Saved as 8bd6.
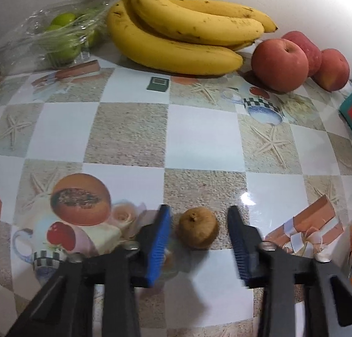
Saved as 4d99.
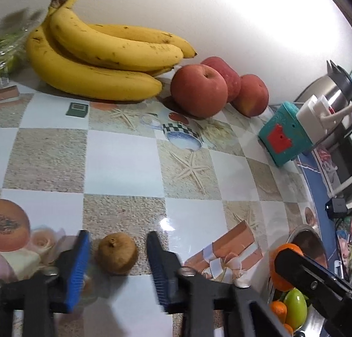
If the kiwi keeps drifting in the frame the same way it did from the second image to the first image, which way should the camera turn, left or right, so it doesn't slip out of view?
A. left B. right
B
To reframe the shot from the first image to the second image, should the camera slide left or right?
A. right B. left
A
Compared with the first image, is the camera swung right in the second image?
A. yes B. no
A
